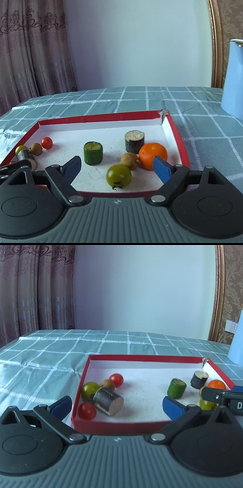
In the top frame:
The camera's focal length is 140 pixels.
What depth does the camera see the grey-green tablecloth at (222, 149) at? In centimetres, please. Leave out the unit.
21.2

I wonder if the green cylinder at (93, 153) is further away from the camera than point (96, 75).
Nope

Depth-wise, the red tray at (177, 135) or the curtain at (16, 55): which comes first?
red tray

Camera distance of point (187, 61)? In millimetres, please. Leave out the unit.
859

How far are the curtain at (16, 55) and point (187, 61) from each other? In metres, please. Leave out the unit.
1.198

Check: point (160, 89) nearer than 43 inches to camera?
Yep

